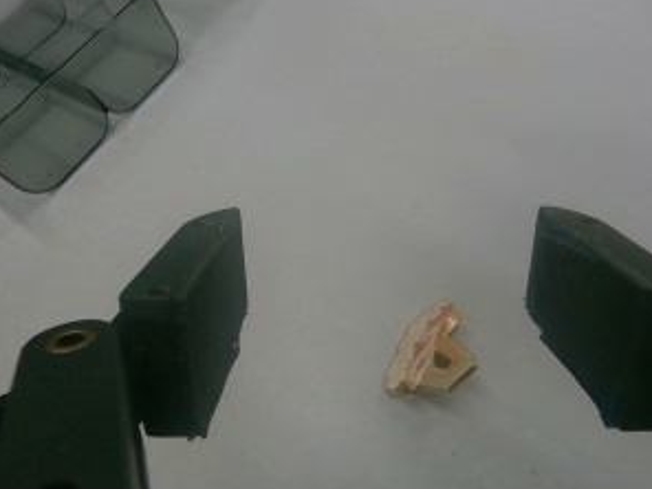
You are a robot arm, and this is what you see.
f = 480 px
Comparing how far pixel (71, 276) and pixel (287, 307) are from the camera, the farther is pixel (71, 276).
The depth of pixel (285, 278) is 20.2 centimeters.
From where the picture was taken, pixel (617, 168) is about 18.7 centimeters away.
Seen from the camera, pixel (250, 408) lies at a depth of 17.9 centimeters.
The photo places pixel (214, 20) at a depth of 30.4 centimeters.
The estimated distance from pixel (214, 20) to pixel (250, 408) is 24.1 centimeters.
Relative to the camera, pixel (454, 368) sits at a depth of 15.5 centimeters.
